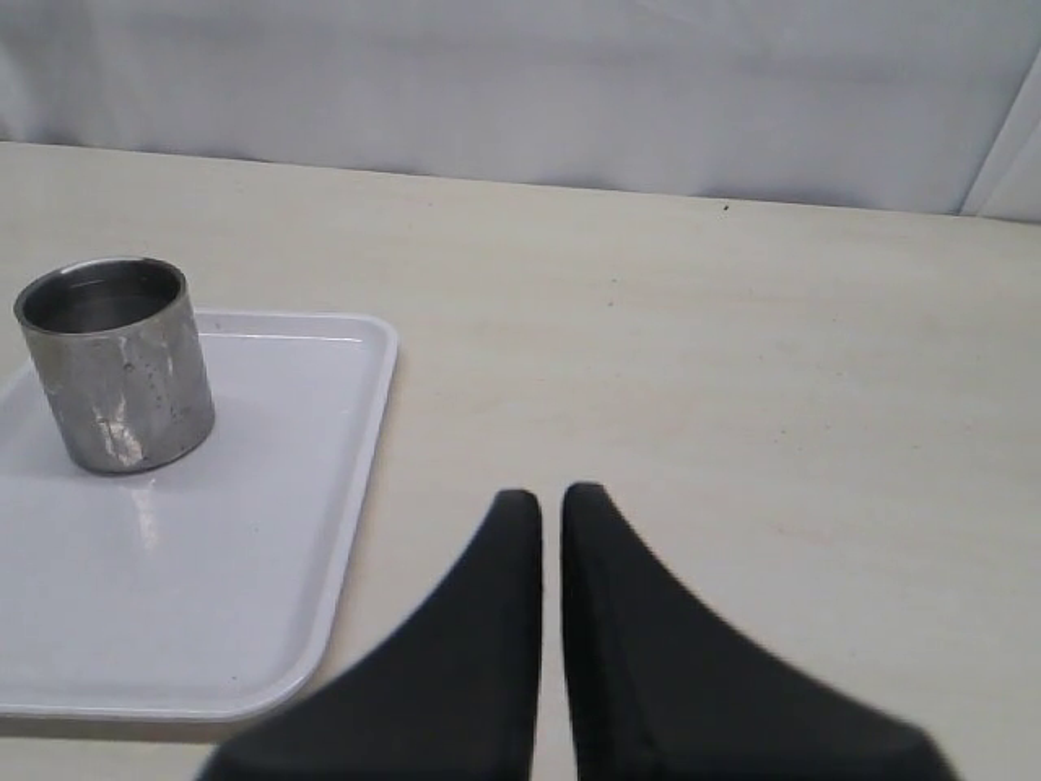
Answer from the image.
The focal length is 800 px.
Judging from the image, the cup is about 11 cm long.
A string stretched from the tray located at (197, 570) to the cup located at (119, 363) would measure 10 cm.
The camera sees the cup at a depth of 36 cm.
